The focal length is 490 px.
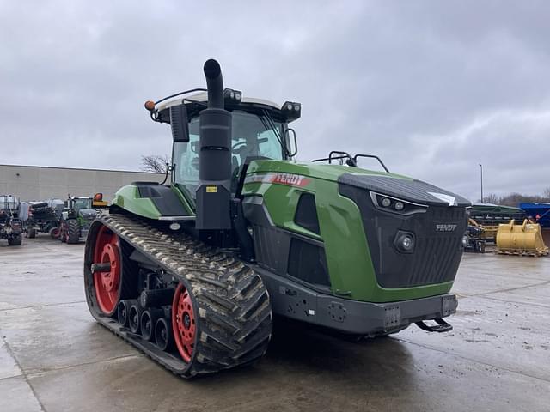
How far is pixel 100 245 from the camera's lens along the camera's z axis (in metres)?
6.67

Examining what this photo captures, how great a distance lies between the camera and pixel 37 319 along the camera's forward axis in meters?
6.41

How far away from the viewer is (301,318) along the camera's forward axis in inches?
158

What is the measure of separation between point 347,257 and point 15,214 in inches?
934

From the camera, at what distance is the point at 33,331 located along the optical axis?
578 cm

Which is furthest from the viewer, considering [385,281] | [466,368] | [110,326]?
[110,326]

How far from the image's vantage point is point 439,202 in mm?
3834

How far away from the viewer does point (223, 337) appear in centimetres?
379

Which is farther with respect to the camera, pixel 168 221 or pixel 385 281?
pixel 168 221

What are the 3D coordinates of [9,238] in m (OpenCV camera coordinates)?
(-11.12, 1.35, 20.53)

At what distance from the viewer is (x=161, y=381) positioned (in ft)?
13.6

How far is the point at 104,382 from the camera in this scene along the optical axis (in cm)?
412

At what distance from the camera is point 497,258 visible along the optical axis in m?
16.1

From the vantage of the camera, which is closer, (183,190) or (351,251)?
(351,251)

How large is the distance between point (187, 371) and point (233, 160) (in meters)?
2.08

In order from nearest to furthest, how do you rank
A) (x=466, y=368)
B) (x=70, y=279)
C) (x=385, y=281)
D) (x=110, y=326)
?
1. (x=385, y=281)
2. (x=466, y=368)
3. (x=110, y=326)
4. (x=70, y=279)

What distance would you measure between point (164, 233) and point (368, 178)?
2407mm

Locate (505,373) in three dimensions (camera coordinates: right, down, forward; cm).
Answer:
(212, 154, 450)

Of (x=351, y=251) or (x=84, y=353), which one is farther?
(x=84, y=353)

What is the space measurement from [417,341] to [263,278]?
2287 millimetres

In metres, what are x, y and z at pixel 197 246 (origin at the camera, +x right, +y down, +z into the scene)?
(-0.77, 0.40, 4.84)

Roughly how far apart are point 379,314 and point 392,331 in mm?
940

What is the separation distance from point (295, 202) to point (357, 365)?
1.73 m
